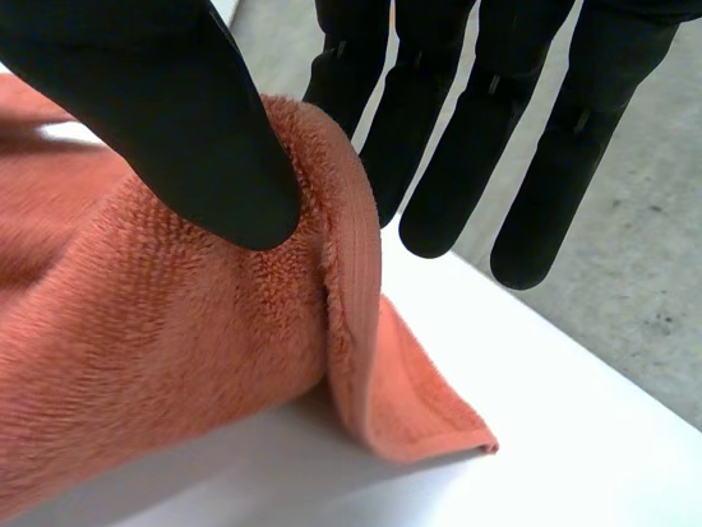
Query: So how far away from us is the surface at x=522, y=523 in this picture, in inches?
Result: Roughly 9.5 in.
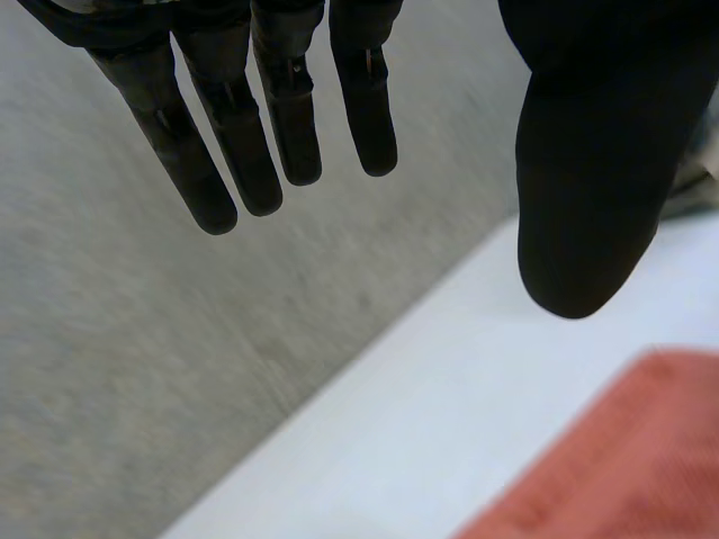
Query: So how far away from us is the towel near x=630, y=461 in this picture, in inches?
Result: Roughly 11.9 in.
